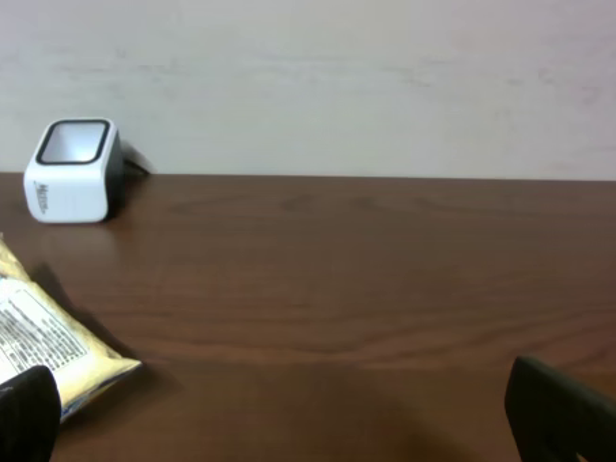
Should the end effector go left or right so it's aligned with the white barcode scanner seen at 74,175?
Left, I think.
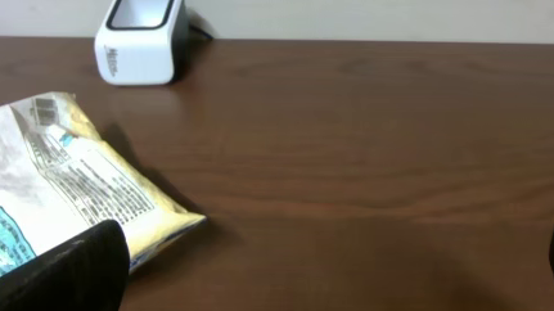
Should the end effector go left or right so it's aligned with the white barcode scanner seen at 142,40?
Left, I think.
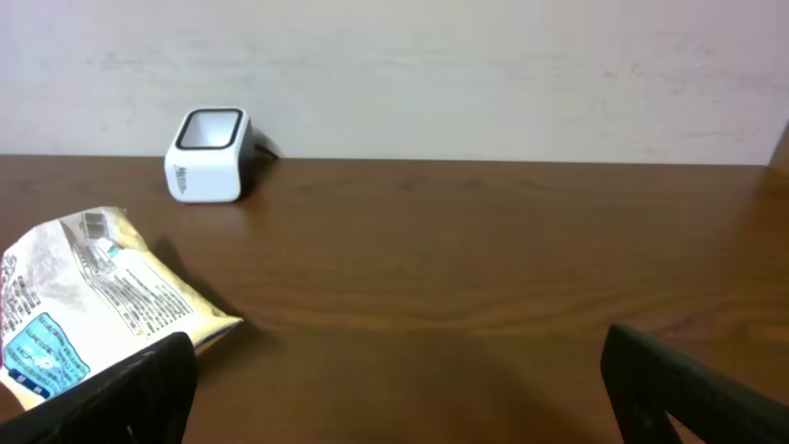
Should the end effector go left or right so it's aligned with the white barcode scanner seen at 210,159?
Left, I think.
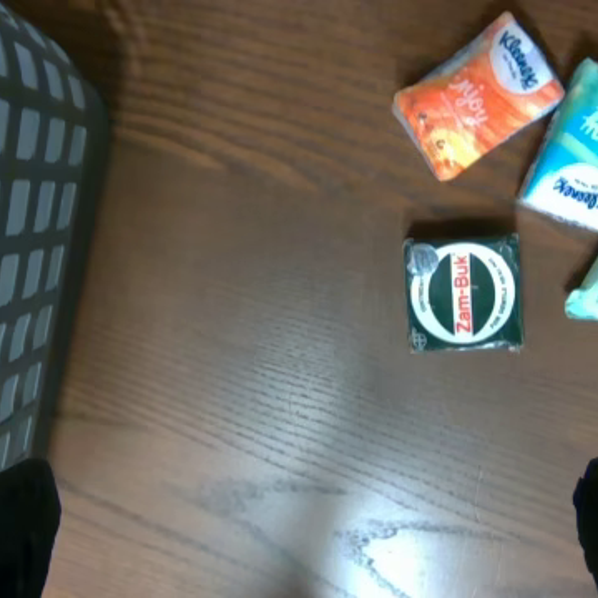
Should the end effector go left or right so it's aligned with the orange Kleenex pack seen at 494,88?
Right, I think.
